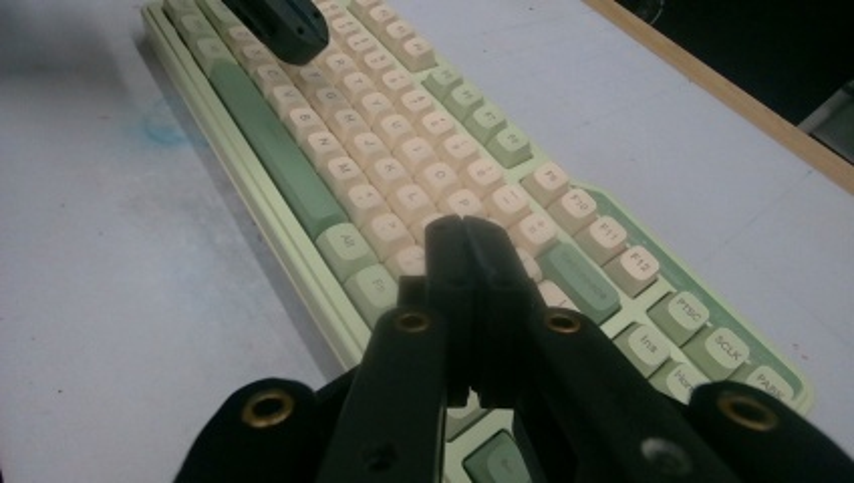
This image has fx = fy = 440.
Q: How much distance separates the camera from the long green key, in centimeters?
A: Estimated at 18.4 cm.
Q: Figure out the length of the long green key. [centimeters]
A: Approximately 3.6 cm.
